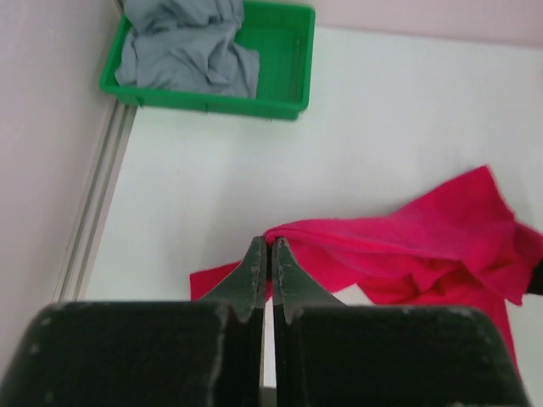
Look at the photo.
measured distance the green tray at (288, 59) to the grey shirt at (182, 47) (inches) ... 8.2
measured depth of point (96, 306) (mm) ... 35
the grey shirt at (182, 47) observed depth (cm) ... 60.6
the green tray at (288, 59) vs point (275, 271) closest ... point (275, 271)
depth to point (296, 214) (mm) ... 566
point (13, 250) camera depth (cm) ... 46.0
